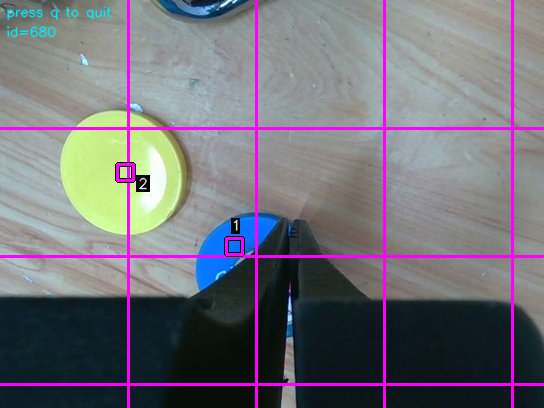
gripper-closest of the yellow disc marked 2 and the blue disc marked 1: the blue disc
